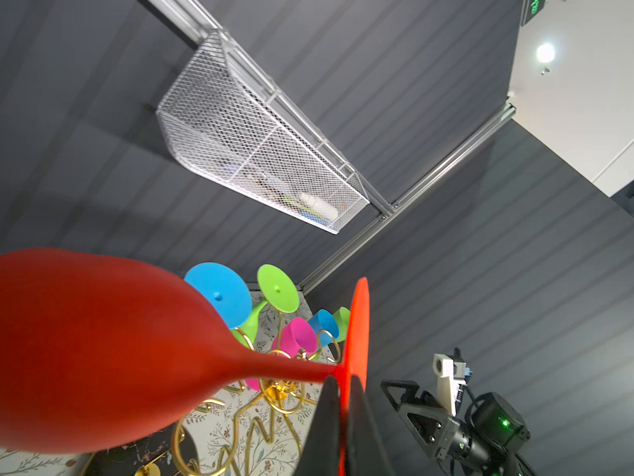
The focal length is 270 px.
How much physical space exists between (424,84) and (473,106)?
267 mm

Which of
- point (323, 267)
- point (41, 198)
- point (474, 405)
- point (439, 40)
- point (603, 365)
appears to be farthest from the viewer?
point (323, 267)

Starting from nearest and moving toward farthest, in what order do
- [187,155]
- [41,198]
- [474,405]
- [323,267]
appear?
[187,155]
[41,198]
[474,405]
[323,267]

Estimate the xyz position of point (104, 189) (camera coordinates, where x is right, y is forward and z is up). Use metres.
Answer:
(-0.321, 0.437, 0.069)

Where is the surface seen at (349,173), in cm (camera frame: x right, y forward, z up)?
(8.4, 65.3, 14.9)

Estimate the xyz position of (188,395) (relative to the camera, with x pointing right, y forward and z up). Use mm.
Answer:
(-51, 112, -59)

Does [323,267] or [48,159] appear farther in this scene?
[323,267]

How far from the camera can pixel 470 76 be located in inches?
24.29

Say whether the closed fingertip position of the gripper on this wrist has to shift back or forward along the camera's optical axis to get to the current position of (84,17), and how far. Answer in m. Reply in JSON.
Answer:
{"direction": "forward", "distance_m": 0.196}

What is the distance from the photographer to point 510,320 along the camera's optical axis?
0.73 meters

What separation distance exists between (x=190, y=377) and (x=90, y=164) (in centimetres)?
41.9

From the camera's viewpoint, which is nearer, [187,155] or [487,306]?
[187,155]

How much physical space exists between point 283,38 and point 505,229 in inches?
30.60

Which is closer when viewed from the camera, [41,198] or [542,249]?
[41,198]

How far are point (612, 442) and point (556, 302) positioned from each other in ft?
1.05

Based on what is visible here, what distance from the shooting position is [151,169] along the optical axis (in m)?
0.45

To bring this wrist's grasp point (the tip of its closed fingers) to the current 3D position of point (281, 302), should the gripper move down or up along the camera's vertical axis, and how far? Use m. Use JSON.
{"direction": "down", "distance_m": 0.032}

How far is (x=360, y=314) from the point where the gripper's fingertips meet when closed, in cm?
3.3

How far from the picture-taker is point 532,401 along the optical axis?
0.67m

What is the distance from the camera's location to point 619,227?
0.63 metres

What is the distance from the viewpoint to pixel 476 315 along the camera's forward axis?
0.78 meters

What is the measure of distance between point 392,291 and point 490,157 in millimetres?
531

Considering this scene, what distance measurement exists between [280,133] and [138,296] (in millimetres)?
263

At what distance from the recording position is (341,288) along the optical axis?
1.04 metres

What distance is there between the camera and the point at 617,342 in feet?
1.97

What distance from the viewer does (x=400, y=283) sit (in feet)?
3.01

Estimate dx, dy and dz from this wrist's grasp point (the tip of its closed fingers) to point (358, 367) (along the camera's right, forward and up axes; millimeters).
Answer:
(9, 14, 2)
